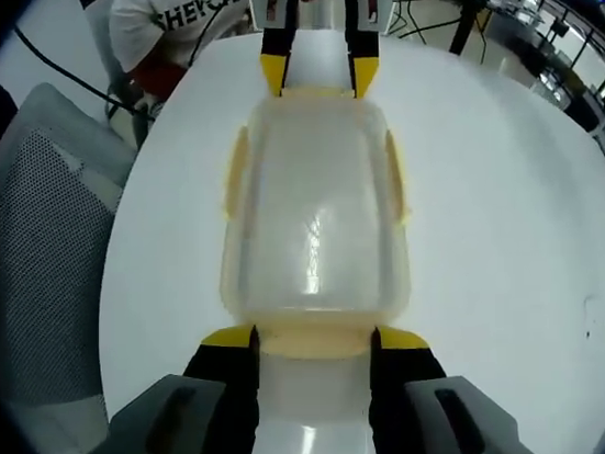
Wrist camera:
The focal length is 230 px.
1. What's the z-distance of the point at (401,106) from the camera?
Options: 708 millimetres | 115 millimetres | 386 millimetres | 211 millimetres
211 millimetres
2. Tell me if the point at (471,277) is beyond 300 millimetres from the camera.
Options: No | Yes
No
3. How much distance separates the camera from the point at (433,338)?
Options: 251 millimetres | 72 millimetres | 468 millimetres | 135 millimetres
135 millimetres
4. Depth to the point at (137,268), please.
Options: 163 millimetres | 303 millimetres
163 millimetres
5. Under 400 millimetres from the camera, the point at (183,183)?
Options: No | Yes
Yes
6. The point at (496,166) is how far from the camera?
Options: 85 millimetres | 392 millimetres | 183 millimetres
183 millimetres
